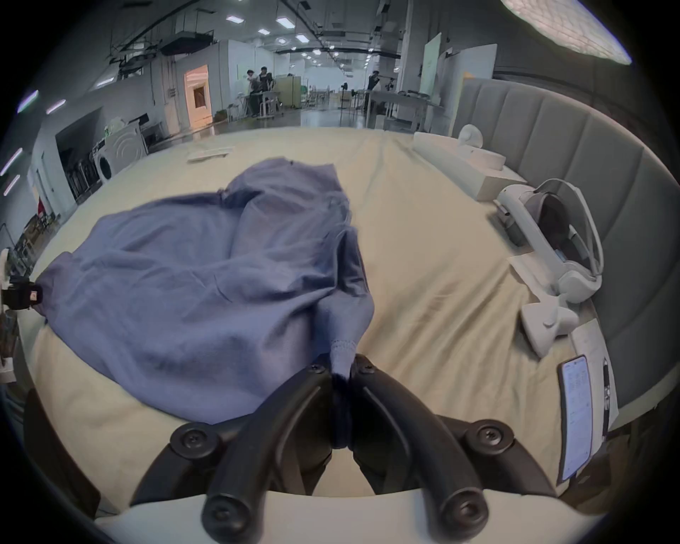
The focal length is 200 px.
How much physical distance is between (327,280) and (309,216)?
0.114 metres

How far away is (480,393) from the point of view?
0.121 meters

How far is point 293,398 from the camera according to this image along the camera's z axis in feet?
0.215

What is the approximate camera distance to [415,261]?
214 millimetres

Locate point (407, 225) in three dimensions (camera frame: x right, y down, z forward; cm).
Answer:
(9.0, -6.3, 25.6)

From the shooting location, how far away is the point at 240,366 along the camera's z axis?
0.372 feet

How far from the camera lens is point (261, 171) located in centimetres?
26.1

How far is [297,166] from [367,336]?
0.868ft

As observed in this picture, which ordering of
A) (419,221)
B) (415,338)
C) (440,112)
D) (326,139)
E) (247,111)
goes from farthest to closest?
(247,111)
(440,112)
(326,139)
(419,221)
(415,338)

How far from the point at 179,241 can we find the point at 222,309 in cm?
15.4

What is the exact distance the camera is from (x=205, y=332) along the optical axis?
0.125 m

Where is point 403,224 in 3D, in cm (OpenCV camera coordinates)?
(8.5, -6.4, 25.7)

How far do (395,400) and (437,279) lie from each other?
16.2 centimetres

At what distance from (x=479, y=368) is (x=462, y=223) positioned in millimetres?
225

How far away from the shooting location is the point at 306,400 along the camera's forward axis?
2.62 inches

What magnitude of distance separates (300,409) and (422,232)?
0.813 feet

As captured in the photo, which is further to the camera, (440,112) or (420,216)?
(440,112)

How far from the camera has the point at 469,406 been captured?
0.379 ft

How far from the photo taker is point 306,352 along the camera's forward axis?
0.436 ft

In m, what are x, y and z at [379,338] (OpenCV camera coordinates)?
(0.032, 0.053, 0.155)

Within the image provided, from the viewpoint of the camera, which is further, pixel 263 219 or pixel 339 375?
pixel 263 219

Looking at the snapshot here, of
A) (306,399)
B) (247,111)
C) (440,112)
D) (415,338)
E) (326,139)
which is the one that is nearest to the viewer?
(306,399)
